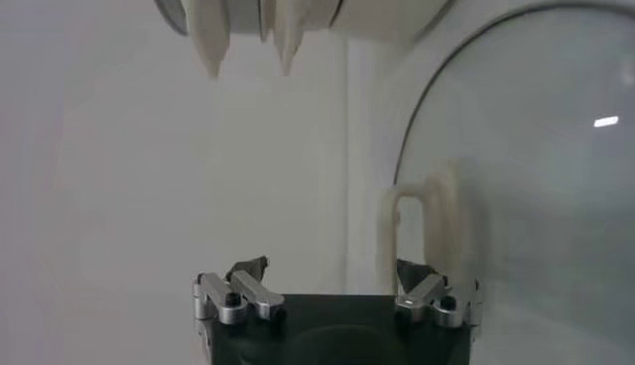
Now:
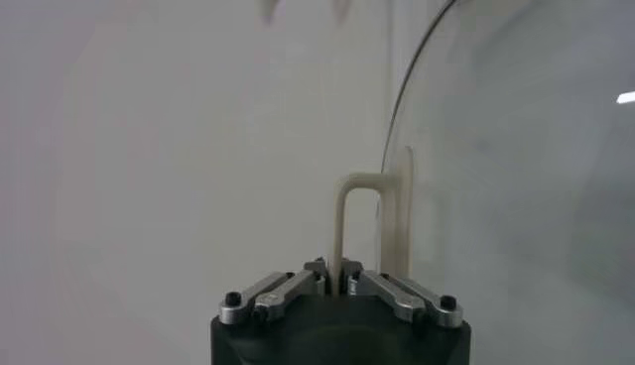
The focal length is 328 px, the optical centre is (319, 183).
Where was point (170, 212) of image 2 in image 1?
[115, 255]
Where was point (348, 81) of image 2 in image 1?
[300, 121]
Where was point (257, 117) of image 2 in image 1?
[209, 156]
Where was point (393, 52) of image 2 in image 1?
[343, 93]
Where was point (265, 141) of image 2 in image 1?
[217, 180]
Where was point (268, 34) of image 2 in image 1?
[220, 74]
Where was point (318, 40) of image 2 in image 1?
[271, 81]
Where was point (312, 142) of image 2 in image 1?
[264, 180]
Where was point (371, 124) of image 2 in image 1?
[323, 162]
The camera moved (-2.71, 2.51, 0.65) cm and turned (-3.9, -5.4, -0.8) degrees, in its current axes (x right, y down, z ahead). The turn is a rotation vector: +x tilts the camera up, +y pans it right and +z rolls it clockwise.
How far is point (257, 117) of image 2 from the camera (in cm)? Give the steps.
Match in image 1: (209, 156)
Lens distortion: small
Without the rotation = (209, 156) rotated by (3.9, 5.4, 0.8) degrees = (242, 133)
Disparity in y = 133 - 117 = 16 px
Pixels from centre = 133 - 183 = -50 px
Depth = (focal length * move down - pixels from centre * move ahead) / disparity = (328 * 2.51 - (-50) * 0.65) / 16 = (823.28 - (-32.5)) / 16 = 855.78 / 16 = 53.5 cm
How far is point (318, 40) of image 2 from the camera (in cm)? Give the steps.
Match in image 1: (271, 81)
Lens distortion: small
Without the rotation = (271, 81) rotated by (3.9, 5.4, 0.8) degrees = (303, 57)
Disparity in y = 57 - 40 = 17 px
Pixels from centre = 57 - 183 = -126 px
Depth = (focal length * move down - pixels from centre * move ahead) / disparity = (328 * 2.51 - (-126) * 0.65) / 17 = (823.28 - (-81.9)) / 17 = 905.18 / 17 = 53.2 cm
